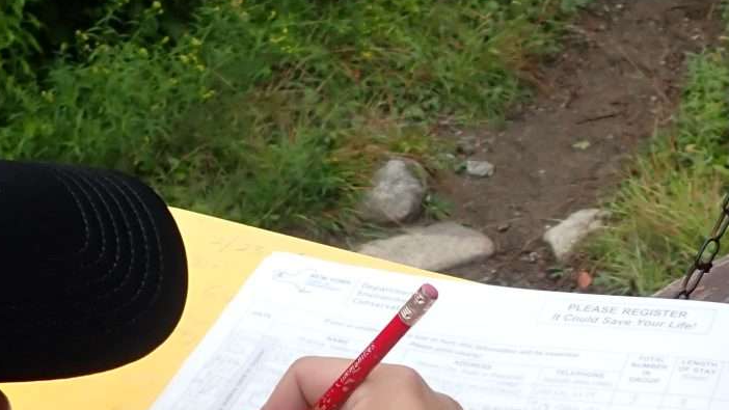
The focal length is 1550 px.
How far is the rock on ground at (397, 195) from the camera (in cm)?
356.6
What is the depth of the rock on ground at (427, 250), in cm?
345.5
